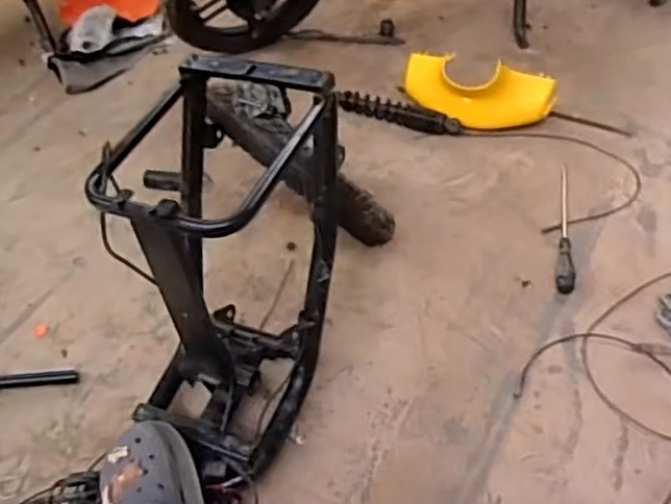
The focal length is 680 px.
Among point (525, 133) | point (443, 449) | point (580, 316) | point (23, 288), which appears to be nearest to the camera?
point (443, 449)

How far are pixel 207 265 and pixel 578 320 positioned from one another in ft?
2.048

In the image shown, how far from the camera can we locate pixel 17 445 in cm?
100.6

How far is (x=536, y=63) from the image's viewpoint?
4.864 ft

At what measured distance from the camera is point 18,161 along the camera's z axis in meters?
1.394

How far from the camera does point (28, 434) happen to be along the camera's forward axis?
101.3 cm

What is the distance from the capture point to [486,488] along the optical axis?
0.902 m

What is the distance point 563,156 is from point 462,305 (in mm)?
395

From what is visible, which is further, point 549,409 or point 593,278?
point 593,278

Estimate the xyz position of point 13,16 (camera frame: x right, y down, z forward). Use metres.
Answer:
(-0.825, -0.604, 1.742)

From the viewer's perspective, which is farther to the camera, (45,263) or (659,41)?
(659,41)

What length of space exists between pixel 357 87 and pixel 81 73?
632mm

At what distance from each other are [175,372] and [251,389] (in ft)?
0.448

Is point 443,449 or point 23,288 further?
point 23,288

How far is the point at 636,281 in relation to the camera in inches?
43.41

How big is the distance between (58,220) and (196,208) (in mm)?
441

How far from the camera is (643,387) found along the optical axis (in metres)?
0.976

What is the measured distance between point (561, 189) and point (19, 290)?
0.976m

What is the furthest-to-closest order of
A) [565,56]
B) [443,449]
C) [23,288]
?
[565,56], [23,288], [443,449]

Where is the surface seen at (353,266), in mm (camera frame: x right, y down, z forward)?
(32, 24, 1177)

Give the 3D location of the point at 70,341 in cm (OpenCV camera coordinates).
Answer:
(-42.9, 14.4, 110.1)

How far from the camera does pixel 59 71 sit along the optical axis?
1.524 metres

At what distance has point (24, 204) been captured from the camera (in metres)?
1.313
